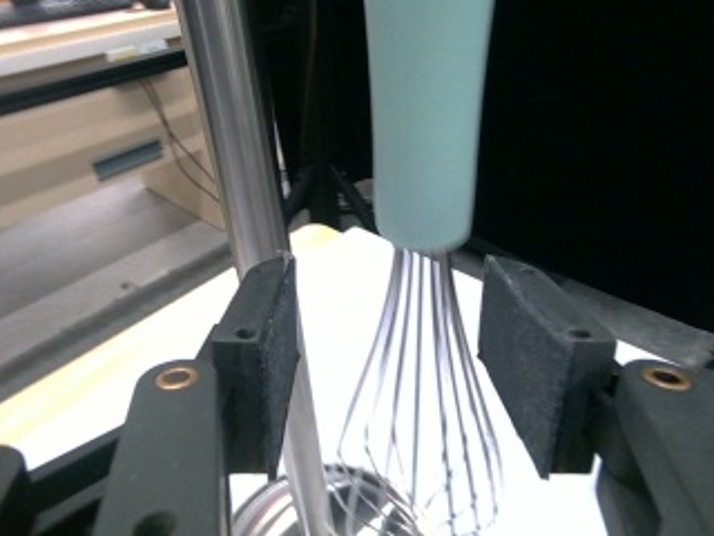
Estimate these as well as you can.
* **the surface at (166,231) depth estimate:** 1753 mm
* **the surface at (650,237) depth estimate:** 983 mm
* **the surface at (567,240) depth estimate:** 1109 mm
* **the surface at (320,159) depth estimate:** 1404 mm
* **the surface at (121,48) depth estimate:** 1171 mm
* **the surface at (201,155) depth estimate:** 1505 mm
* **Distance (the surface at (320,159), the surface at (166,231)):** 714 mm
